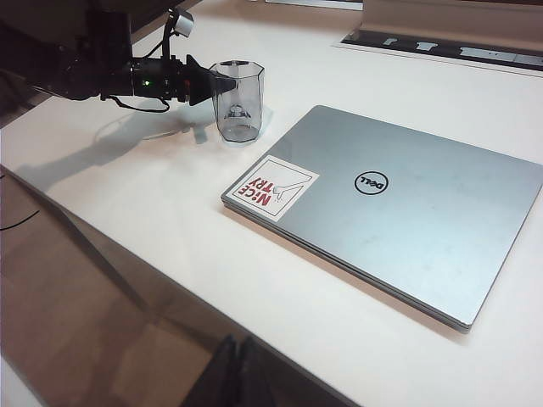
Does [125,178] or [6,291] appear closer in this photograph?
[125,178]

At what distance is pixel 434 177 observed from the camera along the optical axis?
1.508 ft

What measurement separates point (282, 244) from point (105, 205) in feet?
0.944

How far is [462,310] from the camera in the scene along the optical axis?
351mm

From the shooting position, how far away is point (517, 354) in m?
0.333

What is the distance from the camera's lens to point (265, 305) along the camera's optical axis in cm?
41.1

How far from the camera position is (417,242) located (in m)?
0.406

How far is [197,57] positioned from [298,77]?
0.275 meters

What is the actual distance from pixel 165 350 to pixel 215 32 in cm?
97.5

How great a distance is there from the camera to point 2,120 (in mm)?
2533

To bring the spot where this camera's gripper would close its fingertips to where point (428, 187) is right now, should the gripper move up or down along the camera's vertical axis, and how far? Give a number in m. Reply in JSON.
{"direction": "up", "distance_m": 0.054}

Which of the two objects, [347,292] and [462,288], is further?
[347,292]

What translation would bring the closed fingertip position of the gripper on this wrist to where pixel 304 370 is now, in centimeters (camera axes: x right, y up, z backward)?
(3.5, -12.1, -26.6)

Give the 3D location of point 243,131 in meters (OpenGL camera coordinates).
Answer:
(-0.051, 0.107, -0.587)

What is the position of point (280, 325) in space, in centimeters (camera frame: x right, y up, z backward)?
(0.4, -12.5, -39.3)

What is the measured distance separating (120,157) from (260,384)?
63.7 cm

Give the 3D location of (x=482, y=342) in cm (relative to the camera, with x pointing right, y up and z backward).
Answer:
(18.4, -12.6, -34.6)

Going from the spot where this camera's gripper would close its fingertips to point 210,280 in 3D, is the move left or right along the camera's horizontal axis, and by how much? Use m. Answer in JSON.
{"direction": "left", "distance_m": 0.067}

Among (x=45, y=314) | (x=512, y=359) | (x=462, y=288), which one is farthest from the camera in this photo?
(x=45, y=314)

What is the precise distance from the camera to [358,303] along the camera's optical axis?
0.394 meters

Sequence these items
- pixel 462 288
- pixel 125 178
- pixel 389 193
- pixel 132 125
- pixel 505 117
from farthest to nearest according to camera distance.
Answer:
pixel 132 125, pixel 125 178, pixel 505 117, pixel 389 193, pixel 462 288

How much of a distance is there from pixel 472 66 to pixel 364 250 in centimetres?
41.6

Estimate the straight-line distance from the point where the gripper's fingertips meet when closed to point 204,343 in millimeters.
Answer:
1251

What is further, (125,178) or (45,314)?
(45,314)

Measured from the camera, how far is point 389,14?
0.766 m

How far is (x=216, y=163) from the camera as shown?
1.943ft

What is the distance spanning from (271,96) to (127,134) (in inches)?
10.51
